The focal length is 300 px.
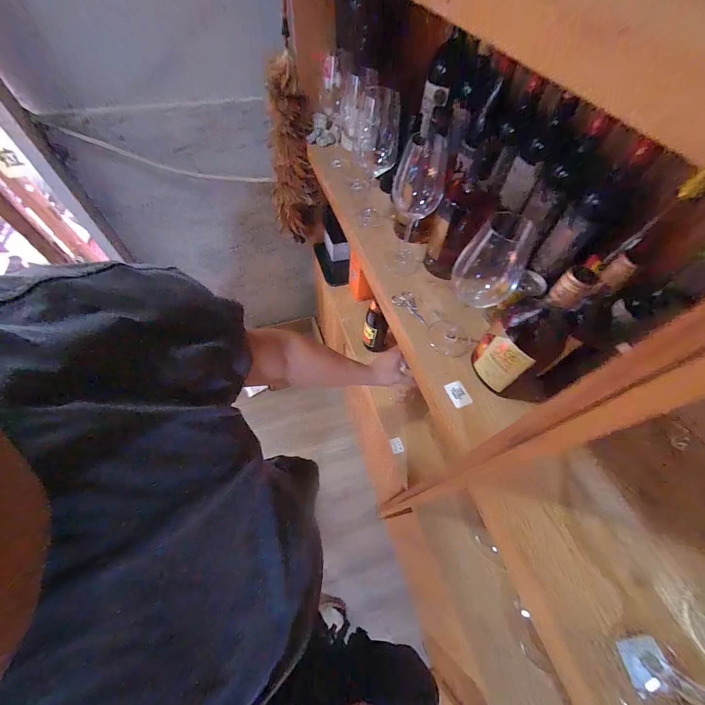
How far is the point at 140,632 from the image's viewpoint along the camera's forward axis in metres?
0.19

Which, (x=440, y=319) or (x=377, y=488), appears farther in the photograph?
(x=377, y=488)

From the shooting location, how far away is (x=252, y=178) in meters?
0.98

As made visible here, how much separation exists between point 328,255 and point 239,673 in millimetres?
1148

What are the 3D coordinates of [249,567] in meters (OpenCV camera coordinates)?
(-0.092, 0.192, 0.267)

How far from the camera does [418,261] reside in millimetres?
608

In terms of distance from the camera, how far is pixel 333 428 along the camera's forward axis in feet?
5.13

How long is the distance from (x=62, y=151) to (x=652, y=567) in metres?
1.49

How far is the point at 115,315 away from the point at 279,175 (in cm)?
90.5

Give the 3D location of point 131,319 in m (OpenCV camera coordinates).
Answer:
(-0.165, -0.024, 0.222)

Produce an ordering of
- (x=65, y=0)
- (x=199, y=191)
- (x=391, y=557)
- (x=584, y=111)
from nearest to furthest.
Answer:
1. (x=584, y=111)
2. (x=65, y=0)
3. (x=199, y=191)
4. (x=391, y=557)

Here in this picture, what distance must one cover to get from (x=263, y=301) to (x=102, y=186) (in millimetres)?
696

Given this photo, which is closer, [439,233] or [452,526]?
[439,233]

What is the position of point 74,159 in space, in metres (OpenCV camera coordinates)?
(-0.789, -0.549, 0.846)

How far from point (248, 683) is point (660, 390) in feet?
1.83

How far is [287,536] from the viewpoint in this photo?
336 millimetres

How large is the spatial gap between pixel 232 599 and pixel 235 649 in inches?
1.52

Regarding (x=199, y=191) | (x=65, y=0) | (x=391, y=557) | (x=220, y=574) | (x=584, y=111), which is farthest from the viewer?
(x=391, y=557)

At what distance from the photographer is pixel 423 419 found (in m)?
0.83

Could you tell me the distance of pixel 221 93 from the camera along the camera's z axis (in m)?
0.79

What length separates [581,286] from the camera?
305 mm

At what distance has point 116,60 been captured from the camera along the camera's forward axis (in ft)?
2.34

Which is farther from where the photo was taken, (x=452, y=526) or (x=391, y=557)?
(x=391, y=557)
